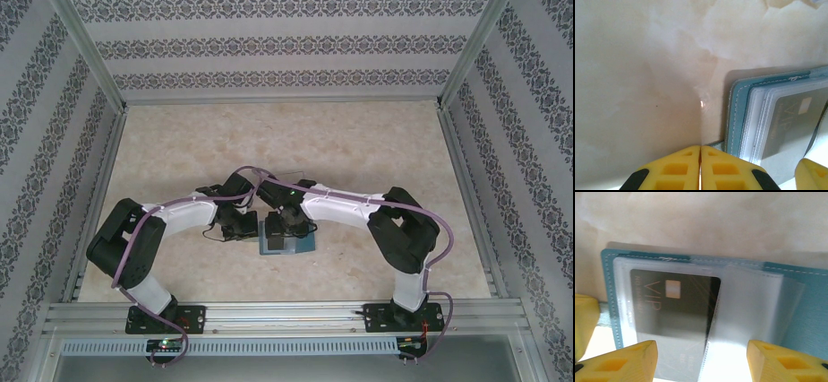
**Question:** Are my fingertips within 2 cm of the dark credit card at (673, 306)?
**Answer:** no

